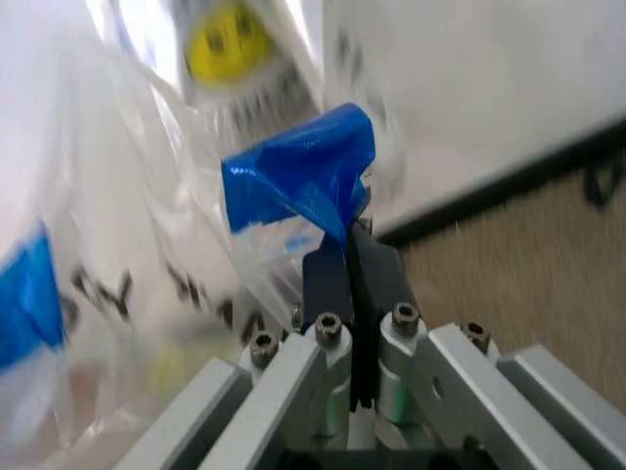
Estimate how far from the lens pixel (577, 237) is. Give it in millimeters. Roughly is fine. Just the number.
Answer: 432
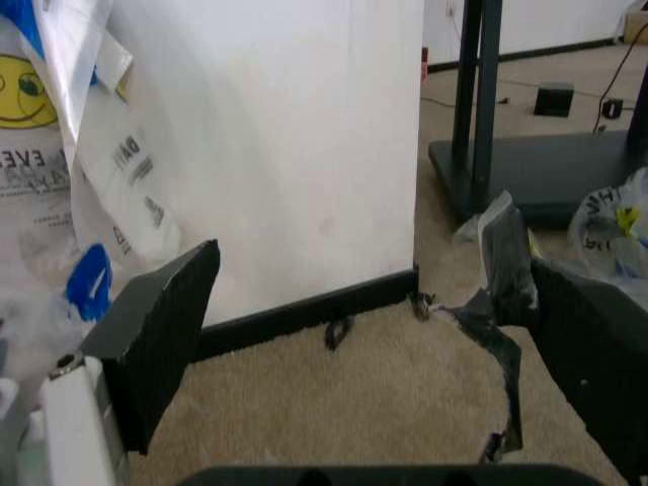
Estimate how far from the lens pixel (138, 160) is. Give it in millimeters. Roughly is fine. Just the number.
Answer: 445
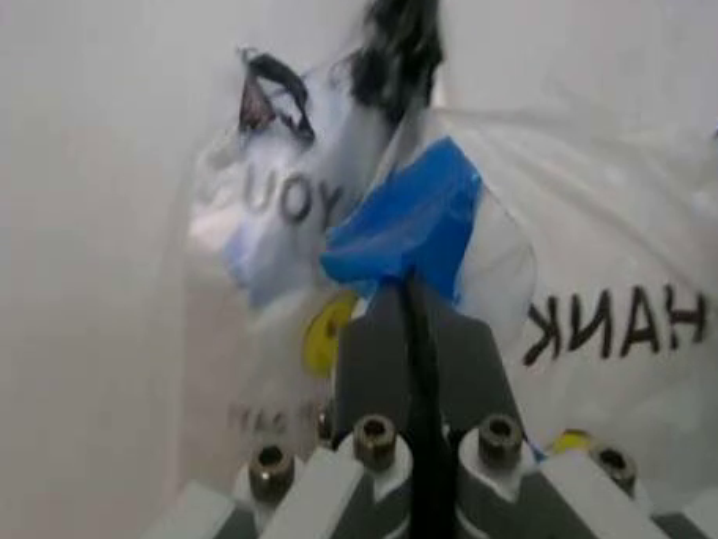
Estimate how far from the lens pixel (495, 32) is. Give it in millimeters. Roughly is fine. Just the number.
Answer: 489
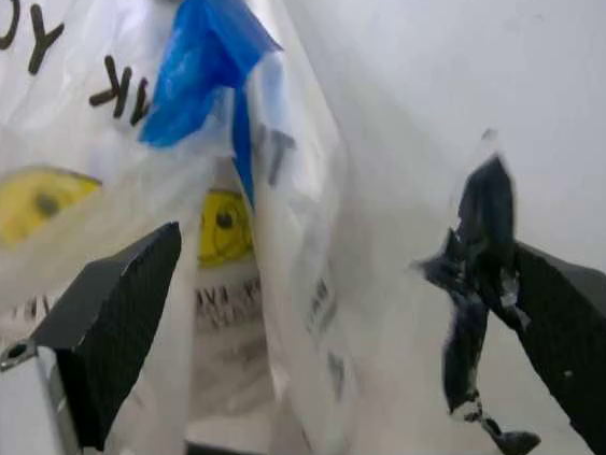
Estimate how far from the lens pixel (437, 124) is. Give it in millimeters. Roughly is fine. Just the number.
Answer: 314
